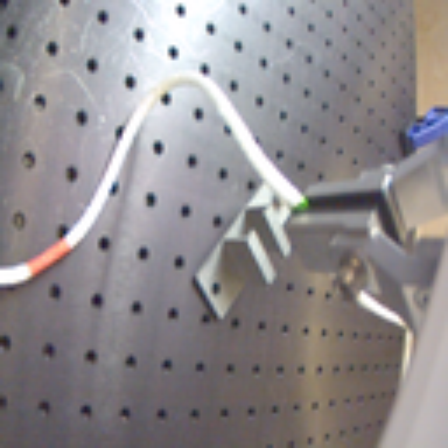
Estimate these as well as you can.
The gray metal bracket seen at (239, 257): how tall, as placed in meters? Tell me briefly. It's 0.029 m tall.
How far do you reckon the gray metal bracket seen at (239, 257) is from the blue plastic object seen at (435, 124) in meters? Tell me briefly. Around 0.304 m, point to point.
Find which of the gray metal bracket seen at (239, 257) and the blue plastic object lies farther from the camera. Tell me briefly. It would be the blue plastic object.
